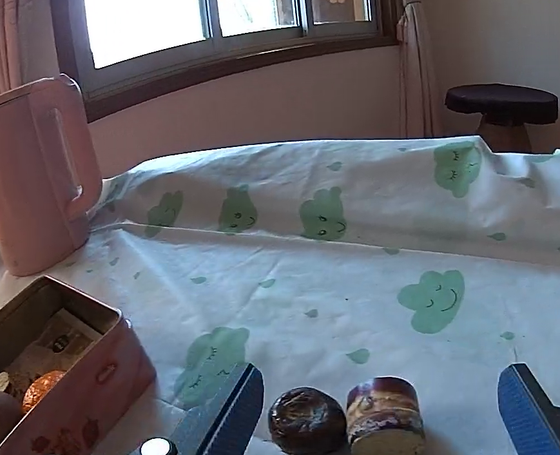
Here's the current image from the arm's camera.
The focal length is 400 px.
From the camera, the spot at (345, 1) is more distant than the spot at (188, 368) by 1.695 metres.
Between the spot at (180, 41) and the spot at (525, 351), the object deeper in the scene is the spot at (180, 41).
Along the camera's viewing axis, the spot at (260, 254) is 0.341 metres out.
When the spot at (246, 15) and the spot at (370, 222) are compared by camera distance, the farther is the spot at (246, 15).
A string stretched from the spot at (370, 222) to the spot at (246, 15) would measure 1.527 metres.
Measured in 3D, the distance from the spot at (345, 1) to the spot at (525, 351) is 2.203 metres.
